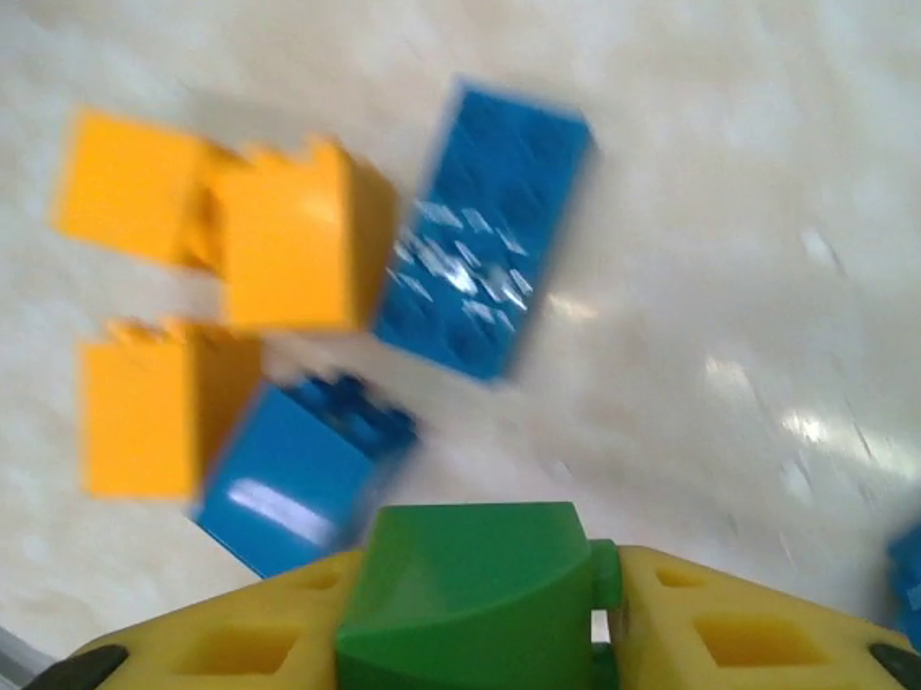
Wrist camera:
Distance from the claw tips to the green lego at 463,582 is estimated at 2 cm.
